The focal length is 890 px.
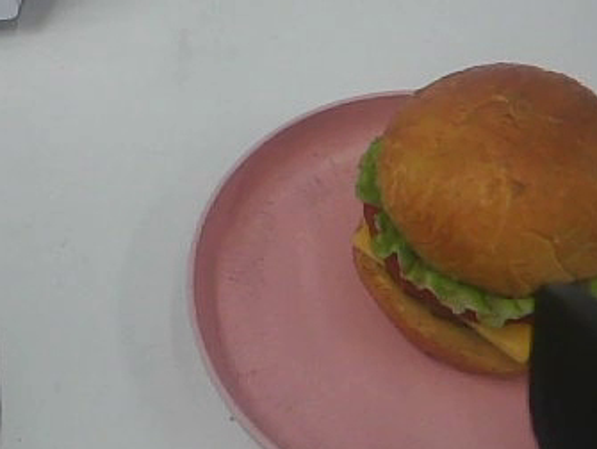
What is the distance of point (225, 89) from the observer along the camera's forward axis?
49.3 cm

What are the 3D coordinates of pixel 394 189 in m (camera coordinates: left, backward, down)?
(-0.038, -0.354, -0.014)

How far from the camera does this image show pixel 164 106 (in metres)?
0.49

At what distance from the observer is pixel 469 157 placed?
1.094 ft

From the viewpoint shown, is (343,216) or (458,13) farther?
(458,13)

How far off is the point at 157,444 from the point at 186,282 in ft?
0.25

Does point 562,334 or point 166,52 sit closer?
point 562,334

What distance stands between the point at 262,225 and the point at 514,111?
0.457 feet

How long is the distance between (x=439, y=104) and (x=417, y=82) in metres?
0.14

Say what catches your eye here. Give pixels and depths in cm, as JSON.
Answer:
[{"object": "burger", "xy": [503, 212], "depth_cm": 32.6}, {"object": "pink plate", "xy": [294, 353], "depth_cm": 39.1}]

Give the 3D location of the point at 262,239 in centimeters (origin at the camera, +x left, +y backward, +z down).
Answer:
(1.7, -42.2, 0.7)

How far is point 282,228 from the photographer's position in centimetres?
42.6

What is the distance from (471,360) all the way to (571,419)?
259 millimetres

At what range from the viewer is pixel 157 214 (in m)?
0.44

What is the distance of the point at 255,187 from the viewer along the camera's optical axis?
1.412ft

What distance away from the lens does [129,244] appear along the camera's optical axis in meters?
0.43

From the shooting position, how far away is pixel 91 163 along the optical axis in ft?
1.52

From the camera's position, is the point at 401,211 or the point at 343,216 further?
the point at 343,216
